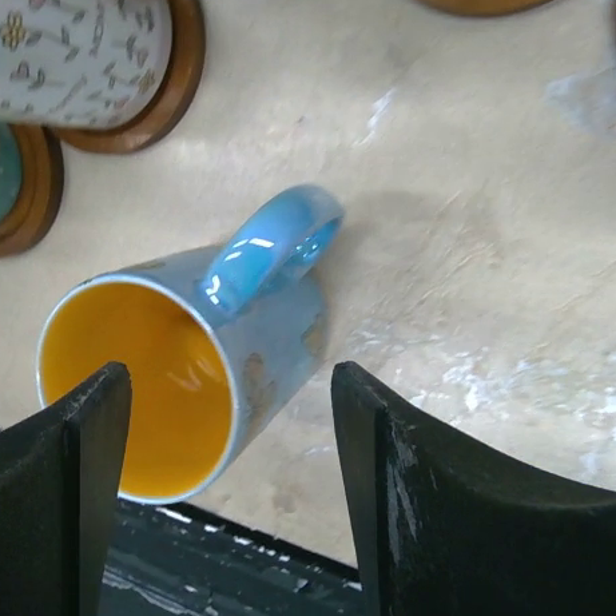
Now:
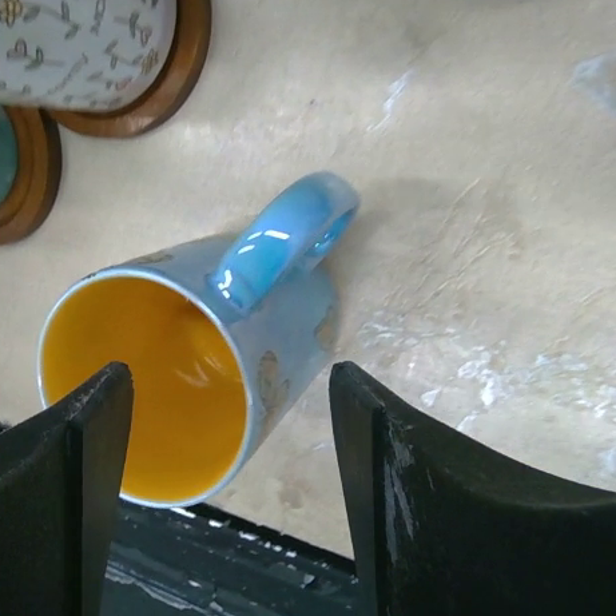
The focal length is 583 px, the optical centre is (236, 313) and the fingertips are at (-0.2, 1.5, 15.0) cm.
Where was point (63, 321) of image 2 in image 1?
[61, 324]
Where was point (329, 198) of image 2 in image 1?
[312, 209]
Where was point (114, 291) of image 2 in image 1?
[109, 297]
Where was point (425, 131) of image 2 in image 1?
[408, 146]
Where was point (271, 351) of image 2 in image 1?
[257, 353]
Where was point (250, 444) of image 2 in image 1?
[236, 443]
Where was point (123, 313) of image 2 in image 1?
[119, 318]
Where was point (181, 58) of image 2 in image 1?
[176, 78]
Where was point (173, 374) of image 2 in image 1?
[168, 378]
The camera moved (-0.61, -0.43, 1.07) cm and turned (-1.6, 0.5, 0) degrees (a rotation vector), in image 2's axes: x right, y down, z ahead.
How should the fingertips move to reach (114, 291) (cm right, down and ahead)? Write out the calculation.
Match in image 1: (109, 297)
Lens distortion: small
With the camera's turn undone = (109, 297) rotated by (1.6, -0.5, 0) degrees = (104, 281)
Disparity in x = 104 - 114 = -10 px
Pixels from centre = 104 - 236 = -132 px
Depth = (focal length * move right - pixels from centre * move ahead) / disparity = (583 * (-0.61) - (-132) * 1.07) / (-10) = (-355.63 - (-141.24)) / (-10) = -214.39 / (-10) = 21.4 cm
Right of the camera = (x - centre x) * depth / focal length = (114 - 236) * 21.4 / 583 = -4.5 cm
Down from the camera = (y - centre y) * depth / focal length = (291 - 313) * 21.4 / 583 = -0.8 cm
Offset = (right, down, depth) - fingertips = (-4.5, -0.8, 21.4) - (-0.2, 1.5, 15.0) = (-4.3, -2.3, 6.4) cm
Between the fingers? no
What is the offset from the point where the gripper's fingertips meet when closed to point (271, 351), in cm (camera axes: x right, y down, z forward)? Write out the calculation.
Match in image 1: (257, 353)
Lens distortion: small
With the camera's turn undone = (257, 353) rotated by (1.6, -0.5, 0) degrees = (252, 337)
Disparity in x = 252 - 271 = -19 px
Pixels from centre = 252 - 236 = 16 px
Depth = (focal length * move right - pixels from centre * move ahead) / disparity = (583 * (-0.61) - 16 * 1.07) / (-19) = (-355.63 - 17.12) / (-19) = -372.75 / (-19) = 19.6 cm
Right of the camera = (x - centre x) * depth / focal length = (271 - 236) * 19.6 / 583 = 1.2 cm
Down from the camera = (y - centre y) * depth / focal length = (351 - 313) * 19.6 / 583 = 1.3 cm
Offset = (right, down, depth) - fingertips = (1.2, 1.3, 19.6) - (-0.2, 1.5, 15.0) = (1.4, -0.2, 4.6) cm
Between the fingers? no
